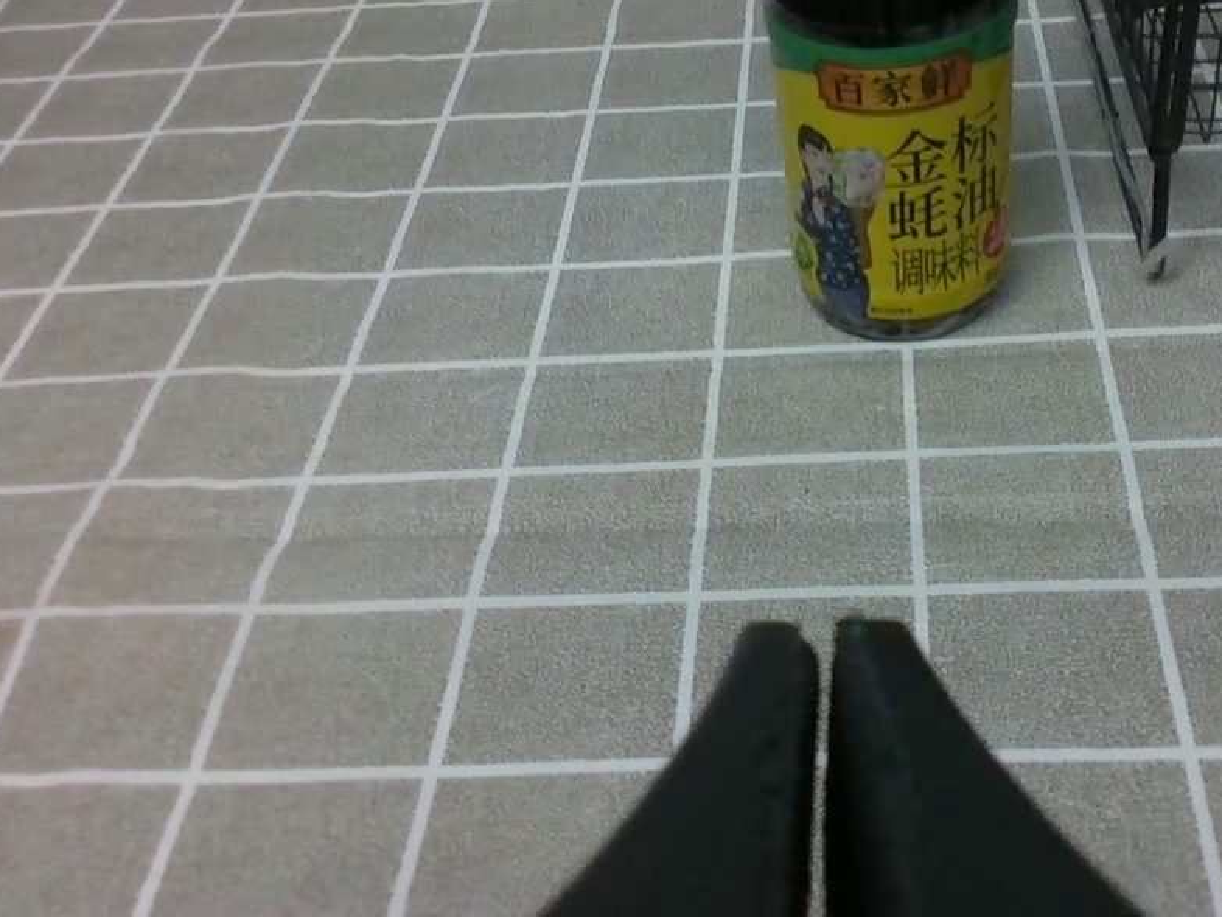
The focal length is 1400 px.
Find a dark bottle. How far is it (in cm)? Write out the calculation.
Location: (896, 109)
Opposite edges: (775, 69), (1012, 69)
Span in pixels = 1012 - 775 = 237 px
Physical span ≈ 5.5 cm
Depth = focal length × physical span / span in pixels = 1400 × 5.5 / 237 = 32.5 cm
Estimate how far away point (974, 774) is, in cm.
8.9
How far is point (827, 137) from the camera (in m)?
0.330
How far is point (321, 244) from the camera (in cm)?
42.0
